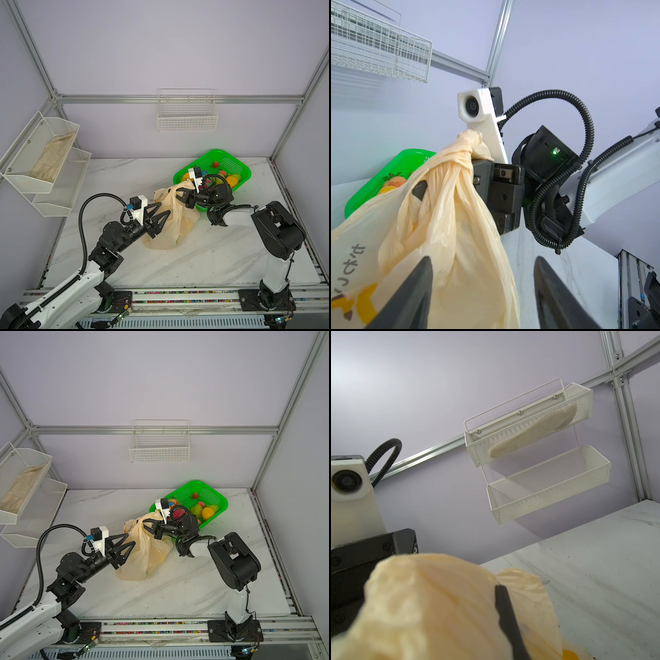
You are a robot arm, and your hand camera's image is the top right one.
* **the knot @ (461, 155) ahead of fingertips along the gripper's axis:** 0.063 meters
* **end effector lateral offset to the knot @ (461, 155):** 0.016 meters left
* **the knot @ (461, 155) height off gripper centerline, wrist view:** 0.031 meters up
